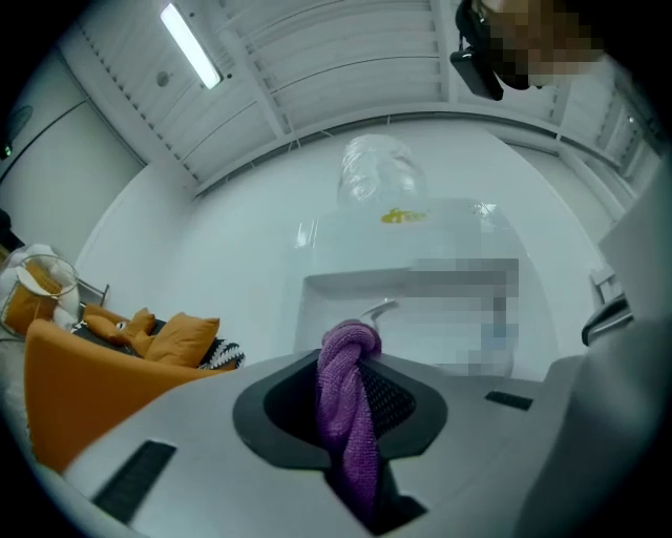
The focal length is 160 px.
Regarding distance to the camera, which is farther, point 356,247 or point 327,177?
point 327,177

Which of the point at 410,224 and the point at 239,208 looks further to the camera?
the point at 239,208

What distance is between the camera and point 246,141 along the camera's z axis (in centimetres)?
161.1

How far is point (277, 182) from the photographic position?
1279 mm

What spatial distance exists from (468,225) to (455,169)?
3.098 feet

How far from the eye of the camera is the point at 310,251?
0.194 m

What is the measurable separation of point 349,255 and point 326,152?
1567 mm

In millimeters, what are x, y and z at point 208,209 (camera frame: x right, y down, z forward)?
(-1685, -787, 1646)

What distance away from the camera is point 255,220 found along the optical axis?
1.078m

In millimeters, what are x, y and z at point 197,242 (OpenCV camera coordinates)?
(-1429, -285, 1292)

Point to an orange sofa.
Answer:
[101, 368]

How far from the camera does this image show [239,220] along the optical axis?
1.173 metres

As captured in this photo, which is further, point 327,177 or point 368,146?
point 327,177

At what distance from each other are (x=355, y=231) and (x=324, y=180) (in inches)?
41.11

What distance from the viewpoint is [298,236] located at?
0.689 ft

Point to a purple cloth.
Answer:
(347, 406)

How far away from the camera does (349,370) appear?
0.277 ft

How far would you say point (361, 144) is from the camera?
40.5cm

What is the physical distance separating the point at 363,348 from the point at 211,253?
1448 millimetres
